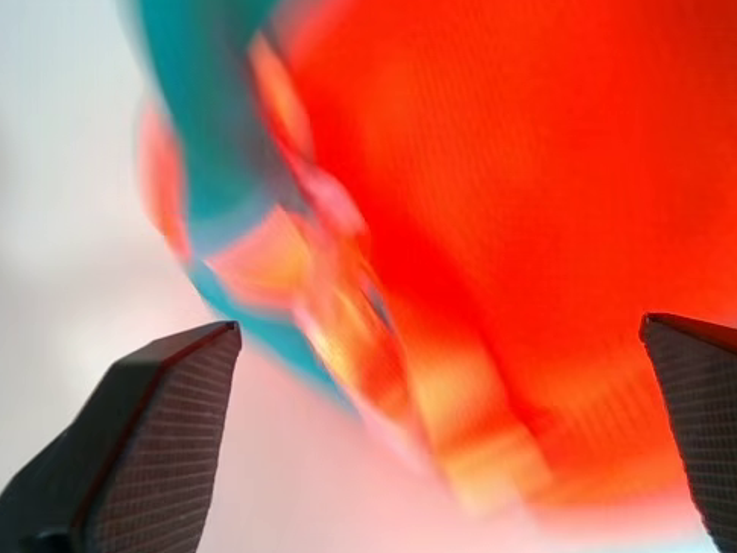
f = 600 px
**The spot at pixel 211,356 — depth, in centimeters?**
approximately 9.4 cm

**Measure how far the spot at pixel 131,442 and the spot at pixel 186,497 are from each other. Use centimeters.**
approximately 1.9 cm

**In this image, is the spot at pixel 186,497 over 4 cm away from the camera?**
yes

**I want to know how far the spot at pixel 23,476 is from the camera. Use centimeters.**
approximately 6.5 cm

